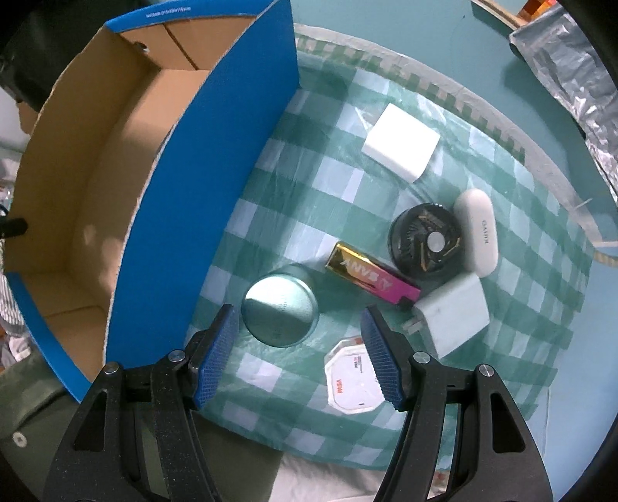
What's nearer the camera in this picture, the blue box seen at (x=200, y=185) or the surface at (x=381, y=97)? The blue box seen at (x=200, y=185).
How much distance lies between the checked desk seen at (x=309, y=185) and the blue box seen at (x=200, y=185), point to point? About 9.1cm.
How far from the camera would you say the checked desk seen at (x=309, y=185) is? About 18.8cm.
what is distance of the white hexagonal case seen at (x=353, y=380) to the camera About 16.3cm.
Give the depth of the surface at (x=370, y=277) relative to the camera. About 17.3cm.
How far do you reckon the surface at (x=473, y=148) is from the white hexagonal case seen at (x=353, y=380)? About 24.2cm.
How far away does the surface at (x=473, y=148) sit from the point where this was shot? About 17.5cm.
